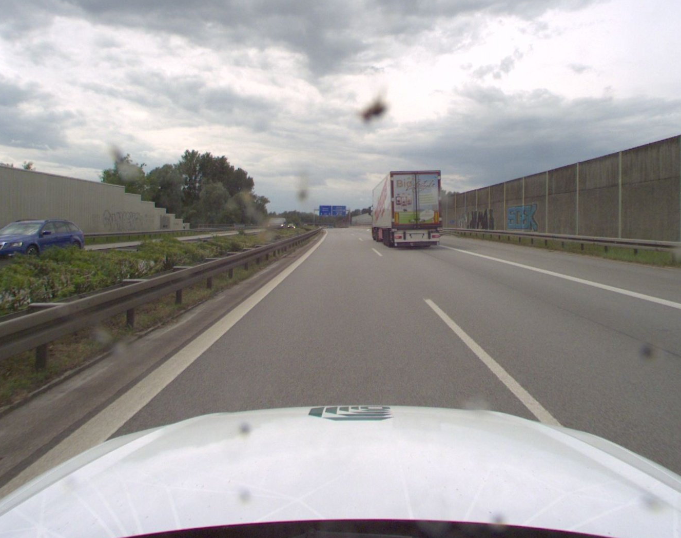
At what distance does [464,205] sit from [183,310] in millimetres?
43520

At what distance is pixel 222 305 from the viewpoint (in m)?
9.38

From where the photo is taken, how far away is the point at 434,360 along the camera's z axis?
549cm

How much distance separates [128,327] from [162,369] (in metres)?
1.93

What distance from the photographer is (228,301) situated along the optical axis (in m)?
9.96

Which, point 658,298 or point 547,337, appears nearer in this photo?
point 547,337

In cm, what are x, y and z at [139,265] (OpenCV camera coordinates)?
(-347, -7, 868)

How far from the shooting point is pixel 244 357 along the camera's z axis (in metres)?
5.89

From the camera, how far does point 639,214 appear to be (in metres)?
19.3

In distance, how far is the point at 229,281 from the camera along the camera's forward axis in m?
12.2

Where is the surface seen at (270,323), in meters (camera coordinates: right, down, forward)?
(-1.07, 0.80, 7.82)

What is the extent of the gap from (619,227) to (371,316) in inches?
682

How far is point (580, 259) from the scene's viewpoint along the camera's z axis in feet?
55.6

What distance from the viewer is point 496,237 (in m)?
34.2

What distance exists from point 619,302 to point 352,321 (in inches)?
186

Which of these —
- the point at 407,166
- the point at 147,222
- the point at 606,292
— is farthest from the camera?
the point at 147,222

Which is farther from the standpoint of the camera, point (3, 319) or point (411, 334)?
point (411, 334)

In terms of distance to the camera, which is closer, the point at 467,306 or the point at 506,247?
the point at 467,306

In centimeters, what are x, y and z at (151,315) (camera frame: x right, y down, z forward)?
(-295, 69, 788)

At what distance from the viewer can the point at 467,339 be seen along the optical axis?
251 inches

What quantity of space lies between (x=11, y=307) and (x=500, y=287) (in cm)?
879

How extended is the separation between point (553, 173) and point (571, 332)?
2360 cm

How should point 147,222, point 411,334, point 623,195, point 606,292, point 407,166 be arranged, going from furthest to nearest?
point 147,222 → point 407,166 → point 623,195 → point 606,292 → point 411,334
